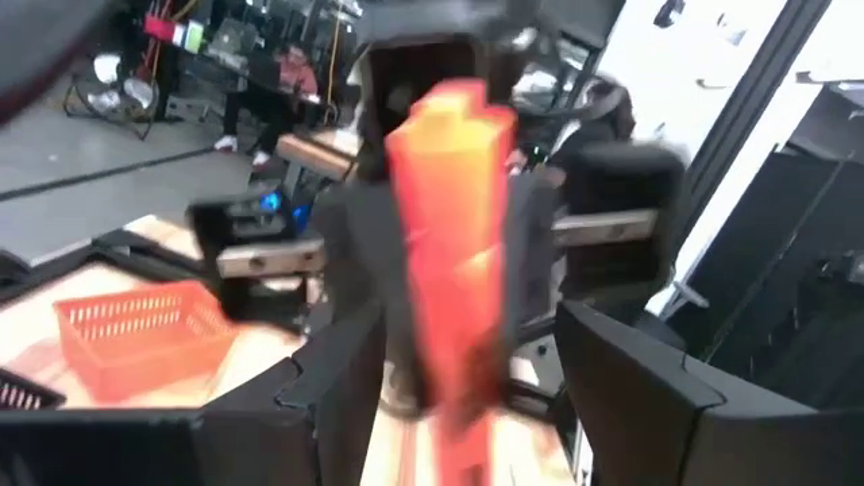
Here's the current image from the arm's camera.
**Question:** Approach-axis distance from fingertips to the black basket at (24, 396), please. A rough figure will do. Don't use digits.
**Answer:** Nineteen centimetres.

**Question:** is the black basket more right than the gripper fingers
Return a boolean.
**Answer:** False

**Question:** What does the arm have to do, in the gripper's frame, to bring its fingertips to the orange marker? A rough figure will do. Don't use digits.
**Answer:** Left by one centimetre, up by five centimetres and back by two centimetres.

